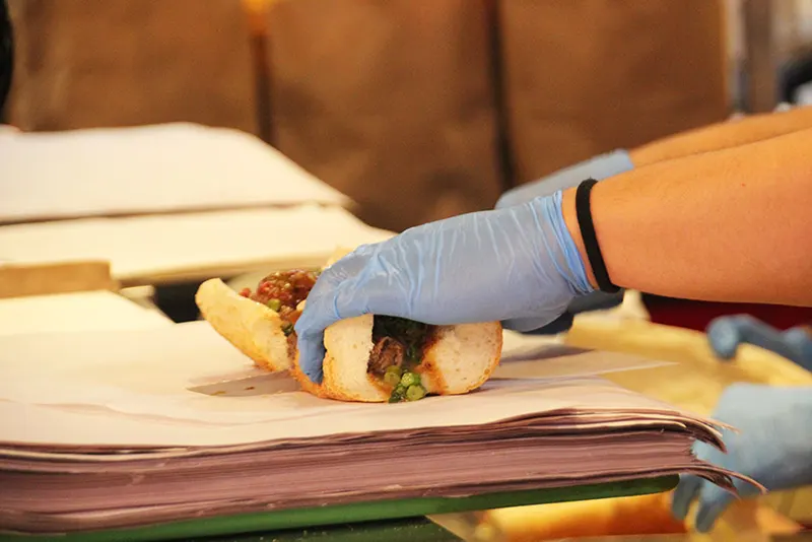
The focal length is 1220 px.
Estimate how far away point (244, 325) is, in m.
0.683
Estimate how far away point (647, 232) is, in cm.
61.6
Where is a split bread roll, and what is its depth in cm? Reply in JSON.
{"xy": [354, 348], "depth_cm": 62.6}
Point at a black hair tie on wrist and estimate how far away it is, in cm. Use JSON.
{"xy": [592, 236], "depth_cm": 64.0}
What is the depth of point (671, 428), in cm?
56.9
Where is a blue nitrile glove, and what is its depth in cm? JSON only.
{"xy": [454, 275], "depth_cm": 65.0}
